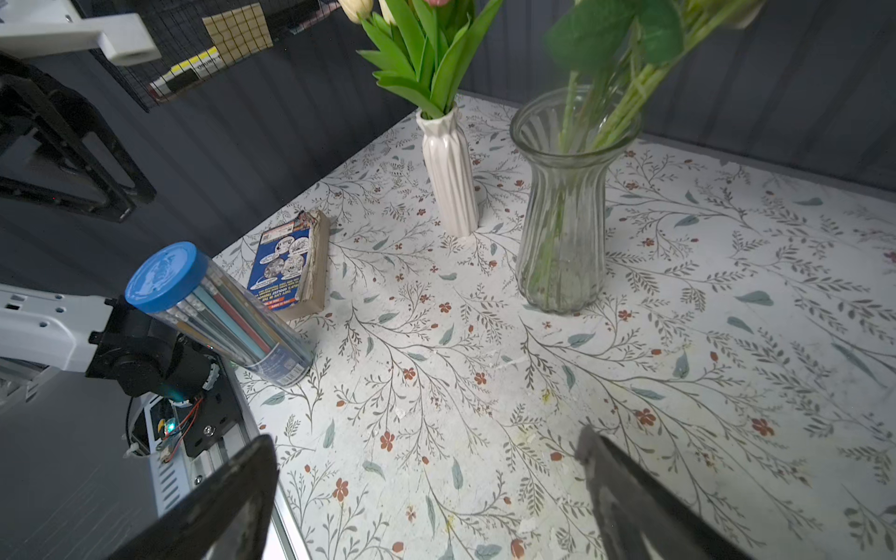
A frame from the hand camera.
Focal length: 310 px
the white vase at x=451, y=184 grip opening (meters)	0.057
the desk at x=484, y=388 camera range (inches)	14.1
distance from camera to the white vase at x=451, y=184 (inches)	16.7
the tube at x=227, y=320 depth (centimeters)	30.5
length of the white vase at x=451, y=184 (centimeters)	17.5
